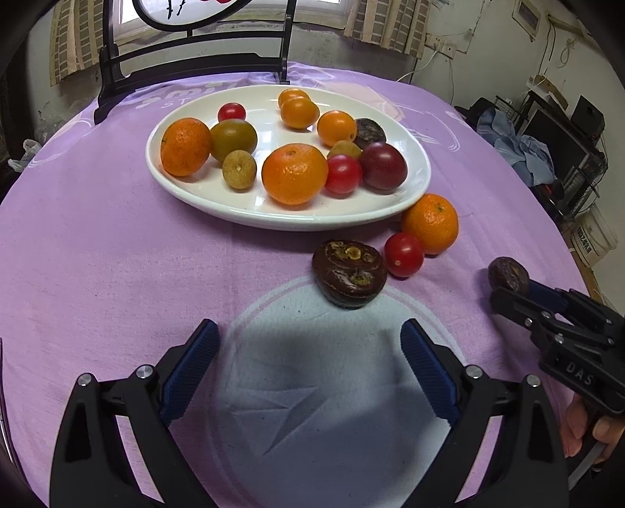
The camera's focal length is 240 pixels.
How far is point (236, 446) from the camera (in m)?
0.083
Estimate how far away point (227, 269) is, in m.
0.136
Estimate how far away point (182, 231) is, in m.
0.145
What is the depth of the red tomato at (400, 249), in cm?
14.7
